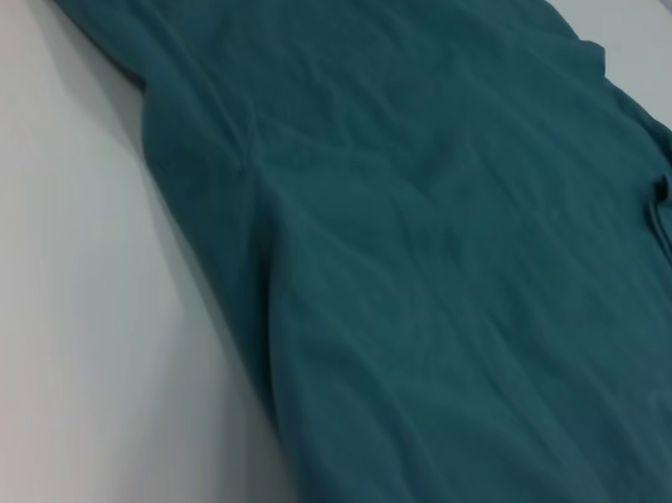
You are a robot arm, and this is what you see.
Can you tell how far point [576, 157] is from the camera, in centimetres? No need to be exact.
approximately 50 cm

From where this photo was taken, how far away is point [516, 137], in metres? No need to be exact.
approximately 0.48 m

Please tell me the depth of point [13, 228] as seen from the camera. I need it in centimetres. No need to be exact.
approximately 24 cm

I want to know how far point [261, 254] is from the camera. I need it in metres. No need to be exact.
approximately 0.28 m

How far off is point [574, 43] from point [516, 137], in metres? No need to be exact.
approximately 0.21 m

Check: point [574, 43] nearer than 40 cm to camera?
no

